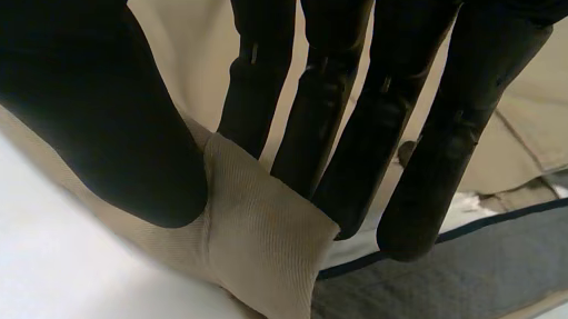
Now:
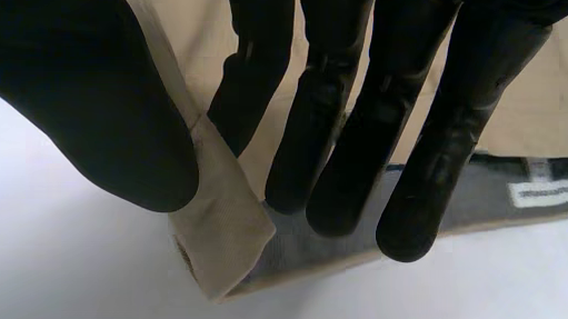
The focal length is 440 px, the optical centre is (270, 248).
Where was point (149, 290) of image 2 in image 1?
out of view
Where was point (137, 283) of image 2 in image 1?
out of view
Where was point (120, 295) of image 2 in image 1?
out of view
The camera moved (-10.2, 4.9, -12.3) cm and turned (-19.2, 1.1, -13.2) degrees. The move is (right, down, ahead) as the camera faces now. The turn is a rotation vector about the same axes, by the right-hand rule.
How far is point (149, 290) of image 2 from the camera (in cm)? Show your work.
Same point in image 1: out of view, so can't triangulate
Depth ≈ 27.9 cm
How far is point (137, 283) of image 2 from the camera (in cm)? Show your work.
Same point in image 1: out of view, so can't triangulate
Depth ≈ 28.0 cm
